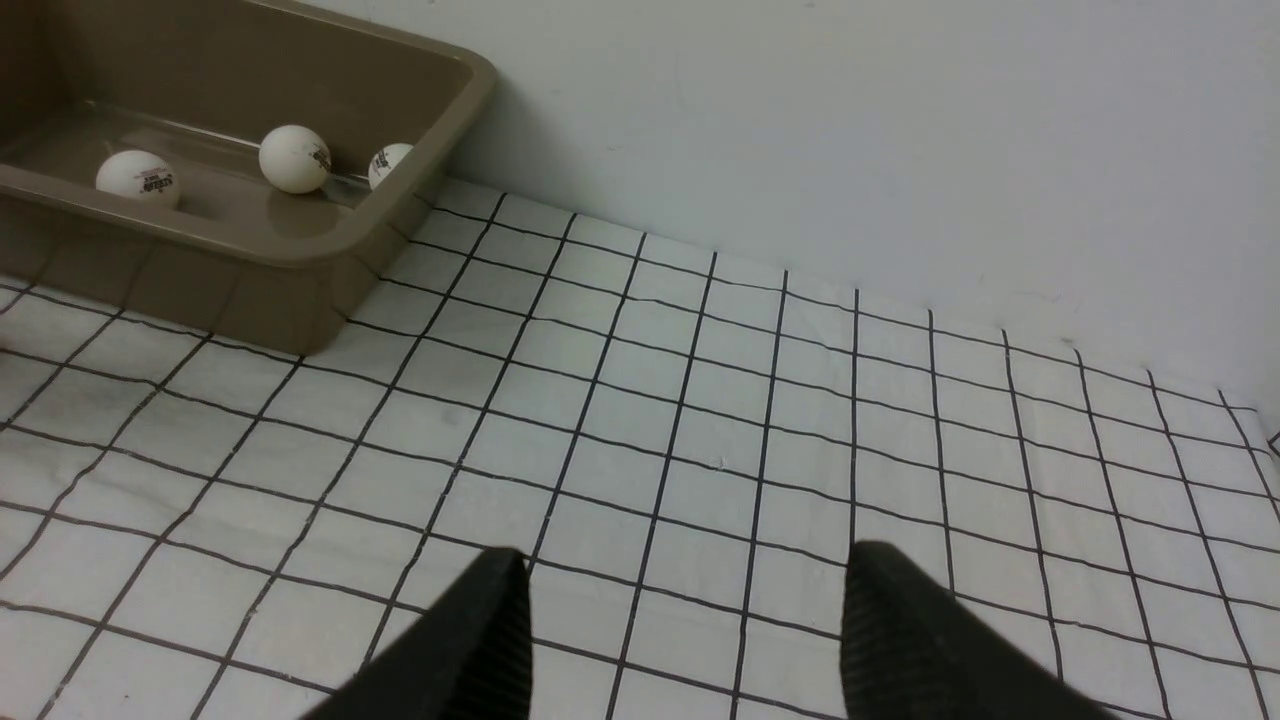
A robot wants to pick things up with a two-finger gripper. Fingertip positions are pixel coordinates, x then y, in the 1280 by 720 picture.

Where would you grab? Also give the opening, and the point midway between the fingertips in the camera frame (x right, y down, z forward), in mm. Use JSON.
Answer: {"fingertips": [[242, 163], [353, 199]], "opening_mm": 72, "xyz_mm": [-217, -117, 546]}

